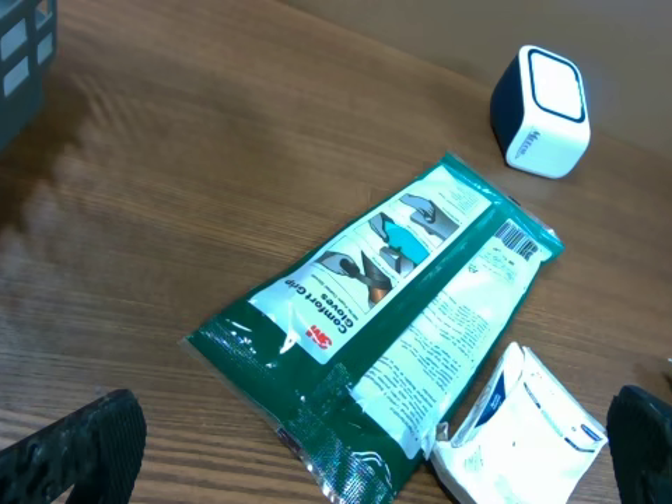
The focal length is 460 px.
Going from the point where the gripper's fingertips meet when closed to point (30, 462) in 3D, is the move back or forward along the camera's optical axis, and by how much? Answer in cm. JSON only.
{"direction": "back", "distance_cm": 2.5}

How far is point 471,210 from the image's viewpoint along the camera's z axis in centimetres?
38.8

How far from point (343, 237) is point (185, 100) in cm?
18.3

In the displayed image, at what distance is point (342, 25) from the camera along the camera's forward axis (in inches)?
22.30

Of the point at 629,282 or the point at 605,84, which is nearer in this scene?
the point at 629,282

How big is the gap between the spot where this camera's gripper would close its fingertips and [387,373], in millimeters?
178

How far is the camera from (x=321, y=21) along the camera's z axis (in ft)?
1.82

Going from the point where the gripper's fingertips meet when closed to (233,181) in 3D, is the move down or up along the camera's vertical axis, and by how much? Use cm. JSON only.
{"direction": "up", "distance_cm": 8.6}

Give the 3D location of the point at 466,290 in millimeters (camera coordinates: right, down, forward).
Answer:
(97, 29, 330)

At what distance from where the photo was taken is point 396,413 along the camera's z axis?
0.26m

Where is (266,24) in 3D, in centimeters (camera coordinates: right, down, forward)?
(-7.5, -25.0, 50.6)

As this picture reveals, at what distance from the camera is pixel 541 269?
15.57 inches

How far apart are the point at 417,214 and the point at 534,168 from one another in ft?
0.67

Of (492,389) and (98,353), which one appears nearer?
(98,353)

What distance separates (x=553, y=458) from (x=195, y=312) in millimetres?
228

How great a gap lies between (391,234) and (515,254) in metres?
0.11

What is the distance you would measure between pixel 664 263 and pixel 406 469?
410mm

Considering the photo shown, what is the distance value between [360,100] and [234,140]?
16.1cm

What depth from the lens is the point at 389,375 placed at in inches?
10.49

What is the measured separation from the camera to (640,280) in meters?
0.43

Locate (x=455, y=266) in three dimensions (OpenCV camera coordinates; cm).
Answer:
(9.2, 1.1, 34.1)

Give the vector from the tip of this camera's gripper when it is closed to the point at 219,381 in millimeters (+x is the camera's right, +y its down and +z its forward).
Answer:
(-70, 35, 154)

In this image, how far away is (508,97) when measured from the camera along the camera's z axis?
0.49 metres

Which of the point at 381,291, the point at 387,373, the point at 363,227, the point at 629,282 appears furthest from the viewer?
the point at 629,282

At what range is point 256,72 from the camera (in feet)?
1.46

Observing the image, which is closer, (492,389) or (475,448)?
(475,448)

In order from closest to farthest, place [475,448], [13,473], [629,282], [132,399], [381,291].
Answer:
[13,473] < [132,399] < [475,448] < [381,291] < [629,282]
